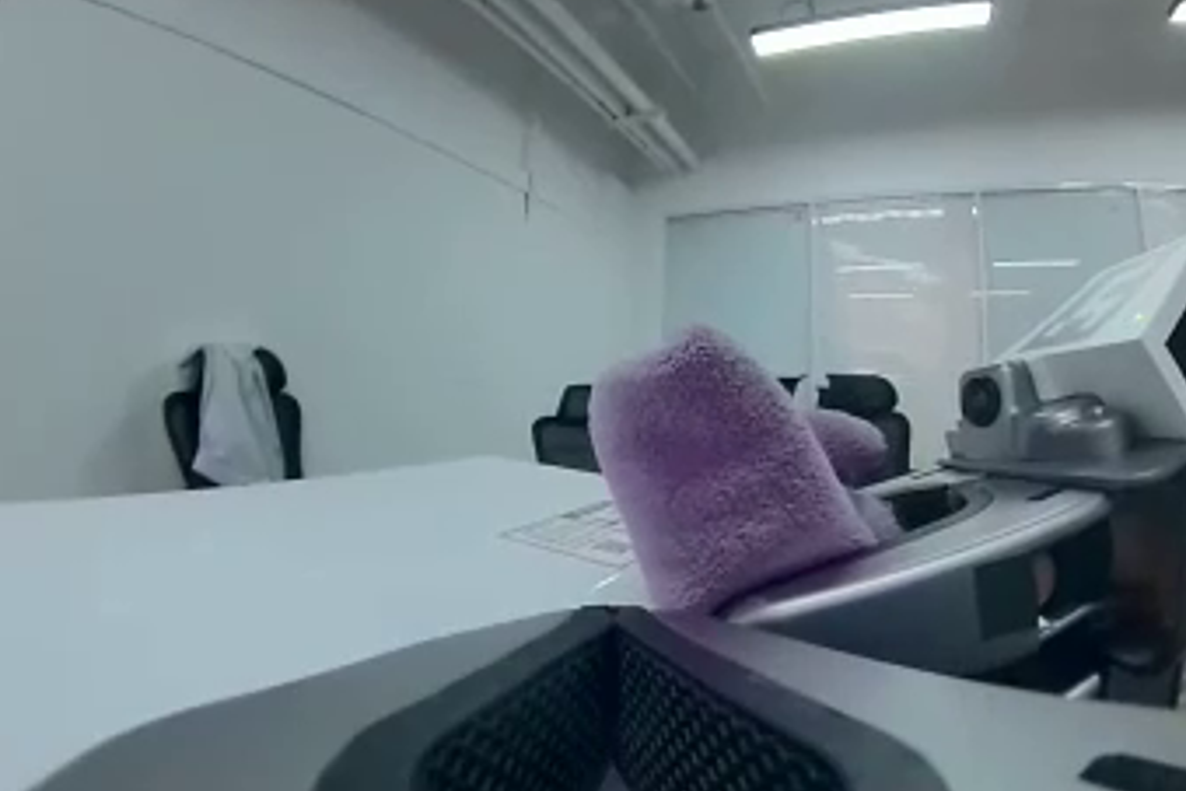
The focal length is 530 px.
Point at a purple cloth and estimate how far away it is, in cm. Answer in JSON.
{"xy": [732, 502], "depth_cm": 12.1}
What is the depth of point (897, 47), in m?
3.314
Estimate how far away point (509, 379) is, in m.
2.830
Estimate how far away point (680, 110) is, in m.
3.841
